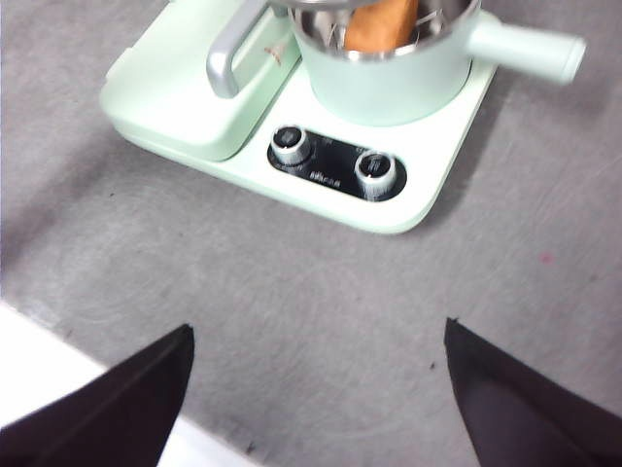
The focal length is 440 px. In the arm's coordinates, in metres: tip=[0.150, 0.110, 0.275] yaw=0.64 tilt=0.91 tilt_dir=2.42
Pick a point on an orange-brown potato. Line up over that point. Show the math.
Orange-brown potato: at (381, 25)
Spot straight below the gripper: (402, 430)
Gap right in the picture ≈ 0.019 m, after correcting for the viewing angle (in raw pixels, the point is left of the landing spot)
Gap up in the picture ≈ 0.288 m
Picture right, in the arm's axes = (cos(yaw), sin(yaw)) = (cos(0.64), sin(0.64)) = (0.802, 0.597)
Picture up, in the arm's axes = (-sin(yaw), cos(yaw)) = (-0.597, 0.802)
Move = gap right · picture right + gap up · picture up = 0.019 · (0.802, 0.597) + 0.288 · (-0.597, 0.802) = (-0.157, 0.242) m
New position = tip + move = (0.150, 0.110) + (-0.157, 0.242) = (-0.007, 0.352) m
Distance to move = √((-0.157)² + 0.242²) = 0.288 m
Already lined up (within 0.02 m)? 0.288 ≥ 0.02, so no
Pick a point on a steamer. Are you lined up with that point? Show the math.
Steamer: at (389, 82)
Spot straight below the gripper: (402, 430)
Gap right in the picture ≈ 0.021 m, after correcting for the viewing angle (in raw pixels, the point is left of the landing spot)
Gap up in the picture ≈ 0.240 m
Picture right, in the arm's axes = (cos(yaw), sin(yaw)) = (cos(0.64), sin(0.64)) = (0.802, 0.597)
Picture up, in the arm's axes = (-sin(yaw), cos(yaw)) = (-0.597, 0.802)
Move = gap right · picture right + gap up · picture up = 0.021 · (0.802, 0.597) + 0.240 · (-0.597, 0.802) = (-0.126, 0.205) m
New position = tip + move = (0.150, 0.110) + (-0.126, 0.205) = (0.024, 0.315) m
Distance to move = √((-0.126)² + 0.205²) = 0.241 m
Lined up (within 0.02 m)? 0.241 ≥ 0.02, so no
